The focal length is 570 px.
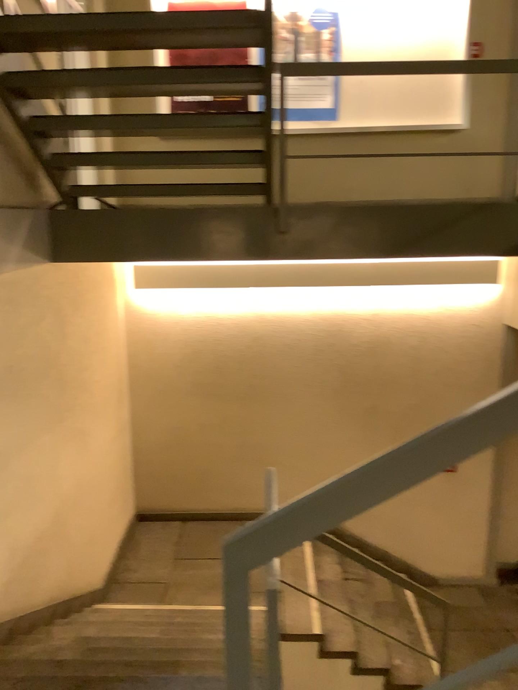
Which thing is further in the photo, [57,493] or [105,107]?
[57,493]

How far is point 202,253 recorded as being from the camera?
13.0ft

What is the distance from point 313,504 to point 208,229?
3.05 m

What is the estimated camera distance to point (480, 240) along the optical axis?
373 cm

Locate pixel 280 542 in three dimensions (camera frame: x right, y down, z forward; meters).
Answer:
(0.05, 0.41, 1.16)

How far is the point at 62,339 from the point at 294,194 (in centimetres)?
192

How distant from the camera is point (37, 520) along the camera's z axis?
12.2 feet

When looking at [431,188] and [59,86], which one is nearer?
[59,86]

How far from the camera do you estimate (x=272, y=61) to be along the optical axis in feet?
9.51

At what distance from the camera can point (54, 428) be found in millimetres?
4016

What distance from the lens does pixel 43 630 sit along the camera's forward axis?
3.43m

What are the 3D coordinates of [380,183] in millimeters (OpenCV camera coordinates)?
(813, -1024, 3807)

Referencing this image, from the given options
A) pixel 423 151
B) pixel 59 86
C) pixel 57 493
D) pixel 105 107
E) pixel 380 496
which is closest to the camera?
pixel 380 496

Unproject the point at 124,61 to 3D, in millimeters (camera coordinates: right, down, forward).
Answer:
(-668, -1376, 2863)

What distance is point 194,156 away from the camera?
11.5 ft

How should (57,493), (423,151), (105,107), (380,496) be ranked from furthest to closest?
(57,493), (423,151), (105,107), (380,496)

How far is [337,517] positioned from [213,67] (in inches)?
98.2

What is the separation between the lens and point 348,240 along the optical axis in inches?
155

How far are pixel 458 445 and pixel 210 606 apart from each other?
3354 mm

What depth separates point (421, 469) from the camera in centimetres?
111

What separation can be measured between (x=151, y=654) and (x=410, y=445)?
92.3 inches

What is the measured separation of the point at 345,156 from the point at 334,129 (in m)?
0.19
